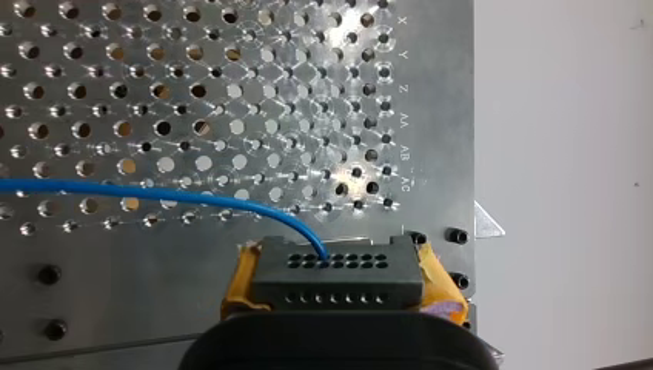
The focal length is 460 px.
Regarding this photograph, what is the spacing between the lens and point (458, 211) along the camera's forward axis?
306mm

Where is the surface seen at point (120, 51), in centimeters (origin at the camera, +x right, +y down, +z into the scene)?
(-10.9, -7.7, 24.5)

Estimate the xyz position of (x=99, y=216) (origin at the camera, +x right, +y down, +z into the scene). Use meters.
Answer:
(-0.123, 0.010, 0.250)

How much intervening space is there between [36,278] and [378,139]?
0.671 ft

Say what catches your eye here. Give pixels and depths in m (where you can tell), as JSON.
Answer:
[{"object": "blue cable", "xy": [154, 193]}, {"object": "stamped letters", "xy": [404, 121], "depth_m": 0.290}, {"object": "perforated table", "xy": [154, 93], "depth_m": 0.253}]

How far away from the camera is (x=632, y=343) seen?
40.3 centimetres

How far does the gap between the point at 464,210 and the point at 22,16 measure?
0.273 m

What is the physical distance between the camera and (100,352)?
0.257 meters

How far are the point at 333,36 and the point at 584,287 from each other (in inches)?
11.15

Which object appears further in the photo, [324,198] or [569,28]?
[569,28]

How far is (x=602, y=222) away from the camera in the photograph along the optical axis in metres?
0.372

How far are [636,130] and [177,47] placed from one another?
34.6cm

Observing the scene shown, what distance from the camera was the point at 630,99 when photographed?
36.1 cm

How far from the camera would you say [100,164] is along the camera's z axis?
248 millimetres

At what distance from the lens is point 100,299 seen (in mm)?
254

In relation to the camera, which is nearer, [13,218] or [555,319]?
[13,218]

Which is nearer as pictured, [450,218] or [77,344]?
[77,344]

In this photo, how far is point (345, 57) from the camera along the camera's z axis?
0.276 meters
